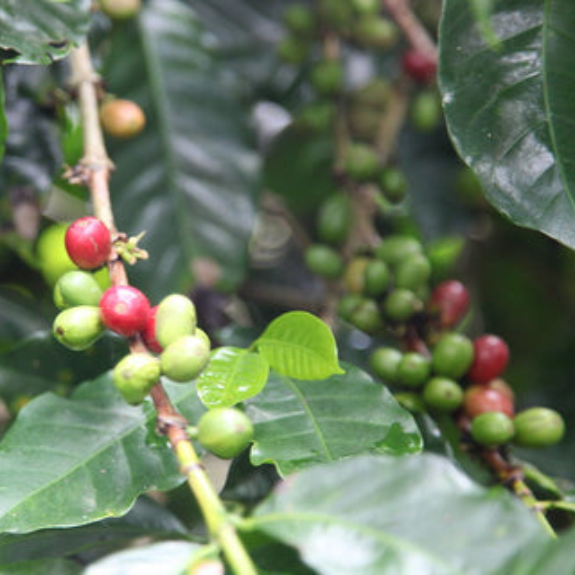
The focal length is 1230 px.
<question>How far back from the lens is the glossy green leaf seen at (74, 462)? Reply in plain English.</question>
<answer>Close to 13.2 in.</answer>
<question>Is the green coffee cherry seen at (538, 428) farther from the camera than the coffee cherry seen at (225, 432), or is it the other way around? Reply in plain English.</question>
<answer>It's the green coffee cherry.</answer>
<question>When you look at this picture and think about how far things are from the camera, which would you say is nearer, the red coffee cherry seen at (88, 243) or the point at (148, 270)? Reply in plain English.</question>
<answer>I'd say the red coffee cherry seen at (88, 243).</answer>
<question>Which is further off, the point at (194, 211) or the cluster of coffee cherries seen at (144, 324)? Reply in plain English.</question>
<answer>That would be the point at (194, 211).</answer>
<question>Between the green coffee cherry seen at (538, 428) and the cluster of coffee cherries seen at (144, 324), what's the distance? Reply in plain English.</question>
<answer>approx 5.3 in</answer>
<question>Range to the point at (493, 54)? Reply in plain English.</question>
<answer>Estimated at 14.3 in.</answer>
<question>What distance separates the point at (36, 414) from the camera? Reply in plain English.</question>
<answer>The depth is 13.9 in.</answer>
